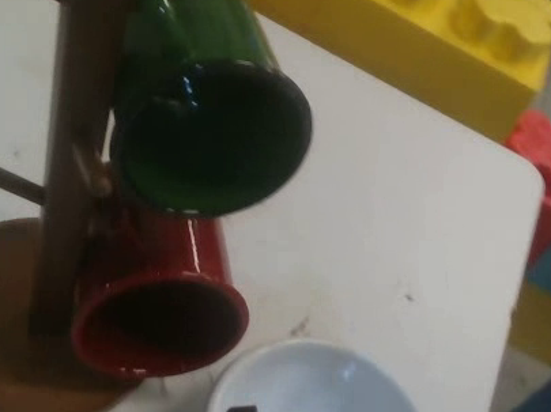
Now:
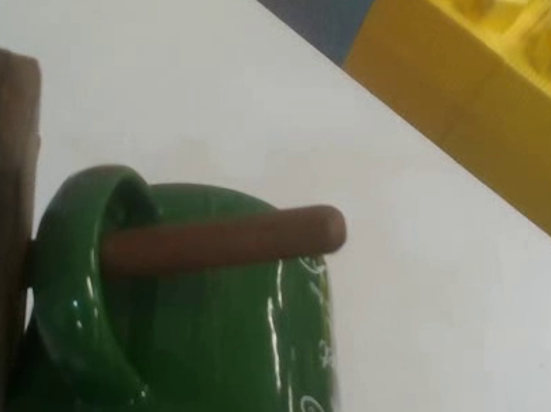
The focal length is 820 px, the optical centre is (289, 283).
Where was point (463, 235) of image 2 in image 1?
[329, 93]
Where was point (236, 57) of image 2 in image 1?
out of view
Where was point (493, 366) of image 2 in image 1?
[369, 176]
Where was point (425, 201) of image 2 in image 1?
[296, 73]
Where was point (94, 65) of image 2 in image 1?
[23, 5]
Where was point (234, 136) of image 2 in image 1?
hidden
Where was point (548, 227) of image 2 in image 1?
hidden
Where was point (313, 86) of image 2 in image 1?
hidden
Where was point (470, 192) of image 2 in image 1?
[327, 63]
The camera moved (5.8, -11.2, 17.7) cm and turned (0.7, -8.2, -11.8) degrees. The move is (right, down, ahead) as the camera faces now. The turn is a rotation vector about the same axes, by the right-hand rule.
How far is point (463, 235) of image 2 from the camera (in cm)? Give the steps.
Same point in image 1: (329, 93)
Lens distortion: small
Corrected for the turn = (329, 93) rotated by (-0.7, 8.2, 11.8) degrees = (485, 124)
Disparity in y = 124 - 235 = -111 px
Pixels from centre = 124 - 283 = -159 px
Depth = (focal length * move down - pixels from centre * move ahead) / disparity = (820 * (-11.2) - (-159) * 17.7) / (-111) = (-9184 - (-2814.3)) / (-111) = -6369.7 / (-111) = 57.4 cm
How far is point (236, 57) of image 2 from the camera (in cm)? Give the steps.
Same point in image 1: out of view, so can't triangulate
Depth ≈ 59.3 cm
